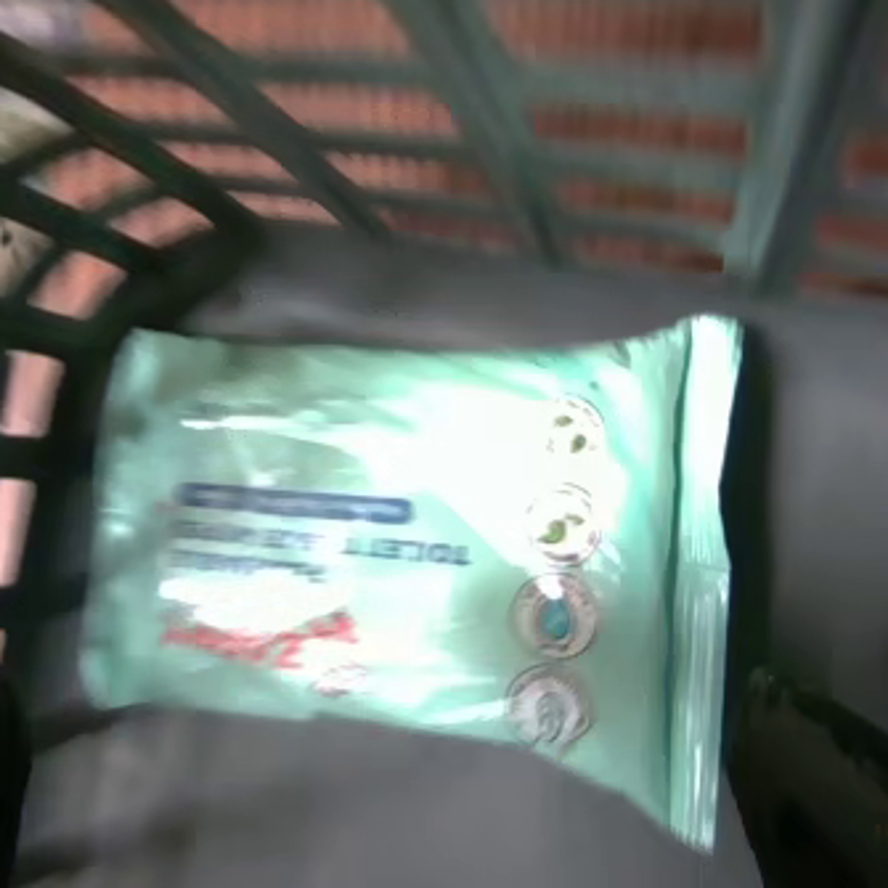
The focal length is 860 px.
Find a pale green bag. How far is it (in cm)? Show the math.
Position in the image: (409, 534)
Opposite edges: (93, 552), (726, 581)
Size in the image = √((726 − 93)² + (581 − 552)²) = 634 px
Real size ≈ 12.6 cm
Distance = focal length × real size / size in the image = 860 × 12.6 / 634 = 17.1 cm
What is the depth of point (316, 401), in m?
0.170
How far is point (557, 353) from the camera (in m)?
0.156
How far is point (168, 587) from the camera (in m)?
0.175
